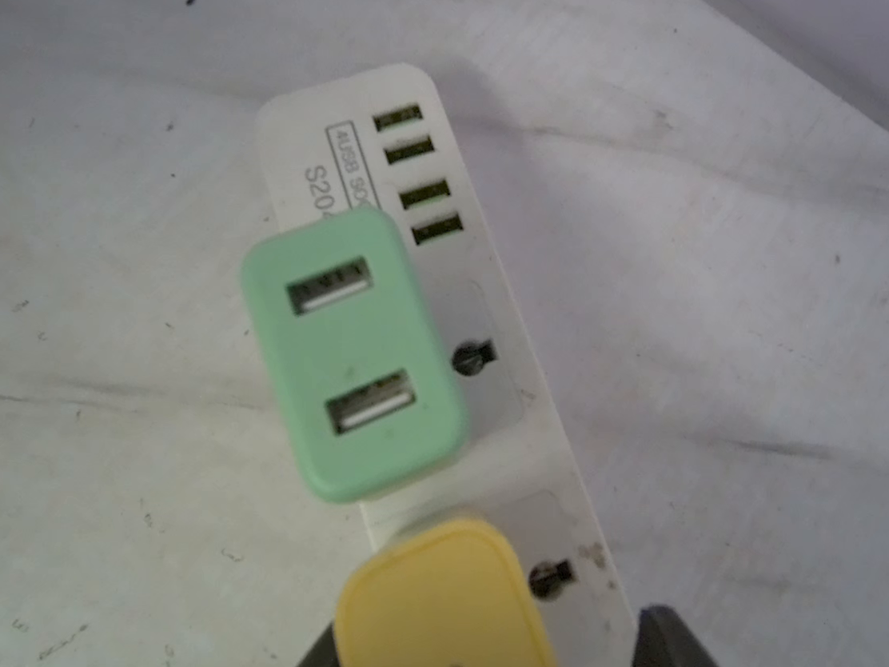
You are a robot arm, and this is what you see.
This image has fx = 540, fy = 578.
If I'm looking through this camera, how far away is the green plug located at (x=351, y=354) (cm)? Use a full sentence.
From the lens, the green plug located at (x=351, y=354) is about 8.2 cm away.

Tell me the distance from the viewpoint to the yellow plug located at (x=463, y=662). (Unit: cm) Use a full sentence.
The estimated depth of the yellow plug located at (x=463, y=662) from the camera is 7.7 cm.

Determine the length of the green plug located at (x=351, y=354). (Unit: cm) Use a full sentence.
Lengthwise, the green plug located at (x=351, y=354) comes in at around 4.1 cm.

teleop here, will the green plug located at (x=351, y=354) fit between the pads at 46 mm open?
Yes.

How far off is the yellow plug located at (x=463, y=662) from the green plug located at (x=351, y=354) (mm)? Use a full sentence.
The distance separating the green plug located at (x=351, y=354) and the yellow plug located at (x=463, y=662) is roughly 45 mm.

